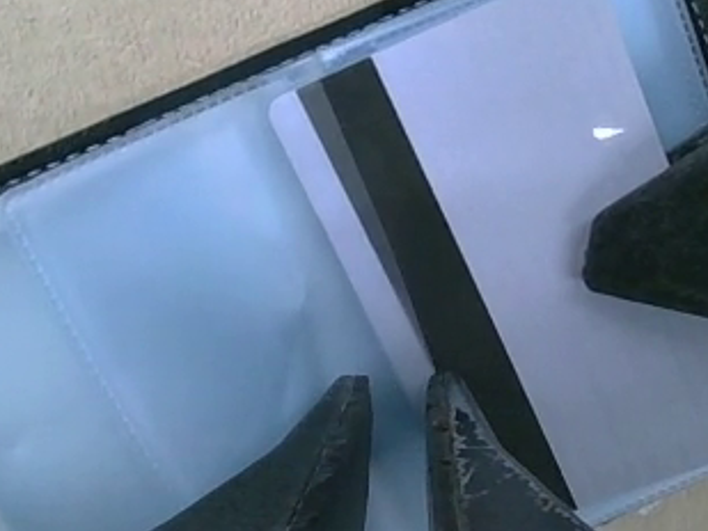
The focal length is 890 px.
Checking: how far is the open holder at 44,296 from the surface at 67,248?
0.8 centimetres
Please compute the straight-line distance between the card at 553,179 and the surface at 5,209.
8.6 centimetres
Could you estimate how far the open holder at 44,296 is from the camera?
14.2 centimetres
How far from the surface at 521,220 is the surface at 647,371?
3.7 centimetres
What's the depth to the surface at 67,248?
14.2 centimetres
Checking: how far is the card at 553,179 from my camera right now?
14.7 centimetres
